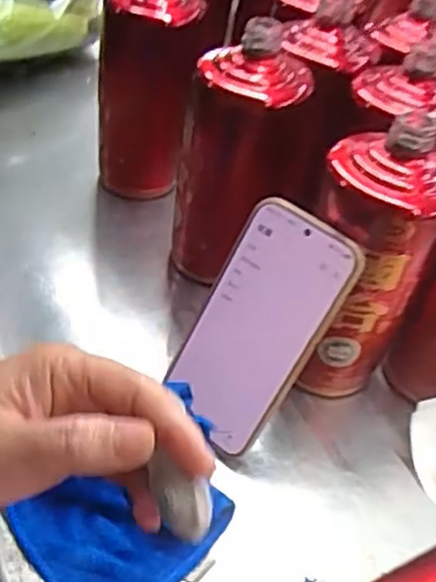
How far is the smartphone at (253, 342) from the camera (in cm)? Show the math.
Edges: (338, 232), (212, 444)
Real size parallel to the image plane: about 15.8 cm
Apparent size = sqrt((338 - 212)^2 + (444 - 232)^2) = 247 px
Focal length: about 690 px
Depth = focal length * real size / apparent size = 690 * 15.8 / 247 = 44.1 cm
